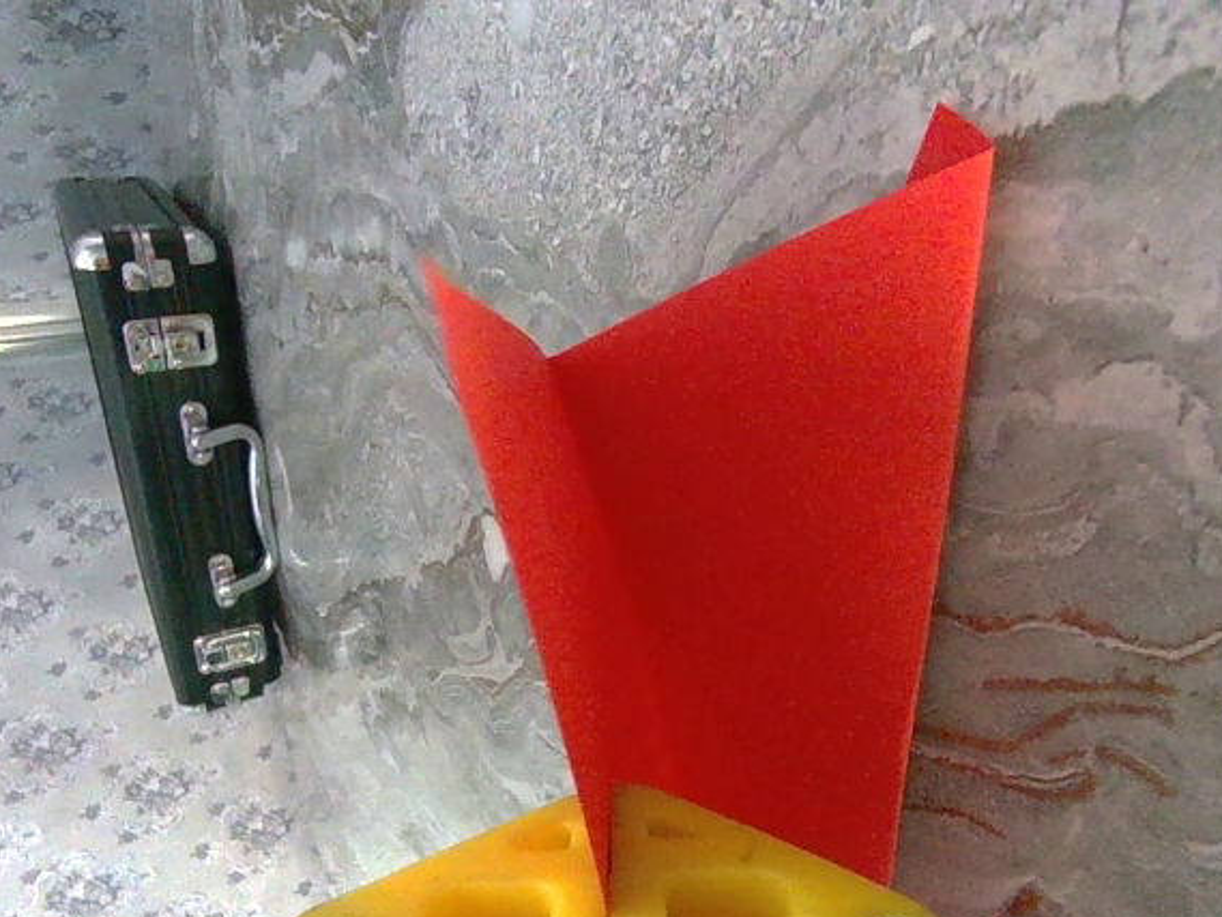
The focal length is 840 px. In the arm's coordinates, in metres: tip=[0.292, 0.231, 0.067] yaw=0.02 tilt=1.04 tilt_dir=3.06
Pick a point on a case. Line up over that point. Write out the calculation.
Case: pixel (168, 430)
Spot straight below the gripper: (888, 711)
Gap right in the image ≈ -0.425 m
Gap up in the image ≈ -0.041 m (measured parallel to the ground, though from here the point appears above the landing spot)
Image right, in the arm's axes = (cos(yaw), sin(yaw)) = (cos(0.02), sin(0.02)) = (1.000, 0.020)
Image up, in the arm's axes = (-sin(yaw), cos(yaw)) = (-0.020, 1.000)
Move = gap right · image right + gap up · image up = -0.425 · (1.000, 0.020) + (-0.041) · (-0.020, 1.000) = (-0.424, -0.050) m
Target = tip + move = (0.292, 0.231) + (-0.424, -0.050) = (-0.132, 0.181) m
Length of the move = √((-0.424)² + (-0.050)²) = 0.427 m
Lined up before moving (within 0.02 m)? 0.427 ≥ 0.02, so no
